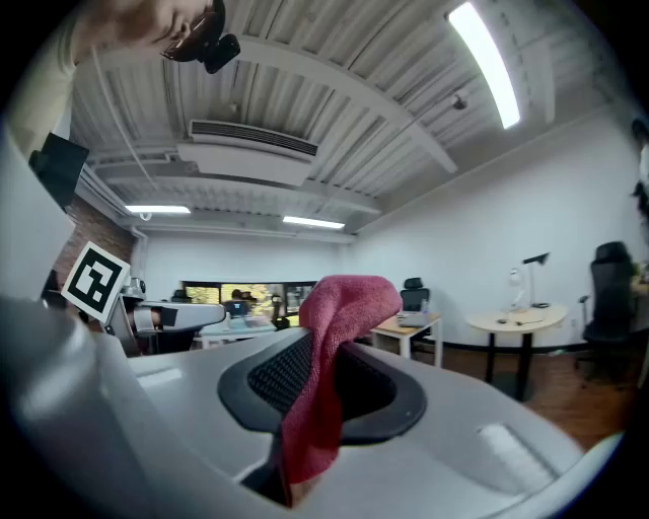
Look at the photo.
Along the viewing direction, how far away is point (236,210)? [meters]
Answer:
around 2.888m
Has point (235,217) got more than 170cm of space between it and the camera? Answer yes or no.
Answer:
yes
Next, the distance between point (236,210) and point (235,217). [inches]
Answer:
around 6.3in
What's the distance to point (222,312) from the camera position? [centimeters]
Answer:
around 16.2cm
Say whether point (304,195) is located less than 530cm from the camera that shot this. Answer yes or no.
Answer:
yes
